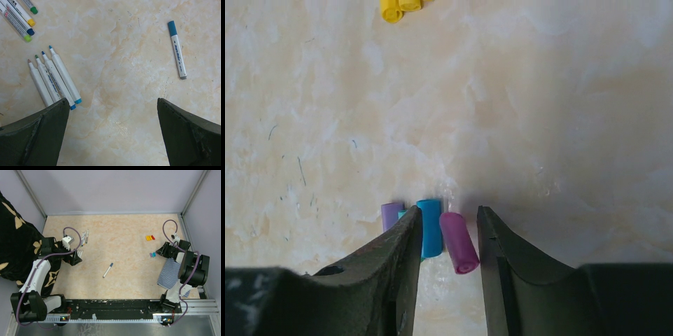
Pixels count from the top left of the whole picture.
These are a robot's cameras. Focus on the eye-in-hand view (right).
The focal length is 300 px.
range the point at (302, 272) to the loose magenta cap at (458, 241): 17 centimetres.
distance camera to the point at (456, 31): 16 centimetres.
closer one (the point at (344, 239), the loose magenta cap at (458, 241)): The loose magenta cap at (458, 241).
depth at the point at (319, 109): 23 centimetres.
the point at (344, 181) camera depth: 21 centimetres.
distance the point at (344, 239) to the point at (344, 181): 4 centimetres.
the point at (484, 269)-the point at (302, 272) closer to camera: The point at (484, 269).
